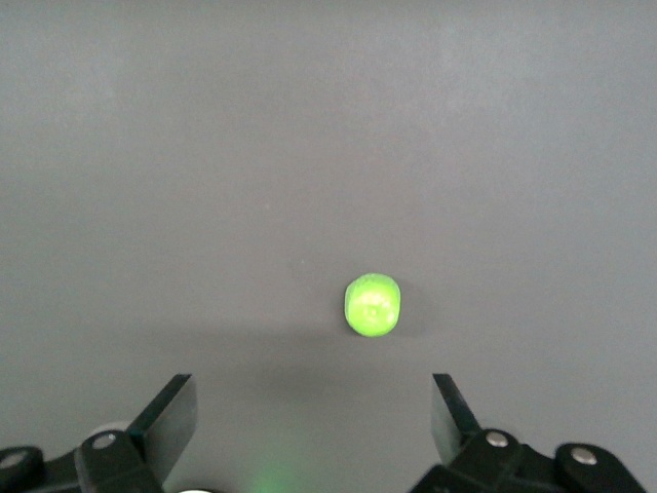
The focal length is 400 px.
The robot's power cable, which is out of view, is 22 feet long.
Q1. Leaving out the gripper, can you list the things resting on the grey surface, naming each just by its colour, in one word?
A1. Green

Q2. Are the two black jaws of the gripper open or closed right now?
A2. The jaws are open, with a wide gap between them.

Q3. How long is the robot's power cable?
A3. The power cable is 22 feet long.

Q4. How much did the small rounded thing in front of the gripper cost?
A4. I can't tell what it cost from a photo.

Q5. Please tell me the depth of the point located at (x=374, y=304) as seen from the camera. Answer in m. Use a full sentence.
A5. The point located at (x=374, y=304) lies at roughly 0.459 metres from the camera.

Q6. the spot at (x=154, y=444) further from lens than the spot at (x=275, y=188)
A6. No

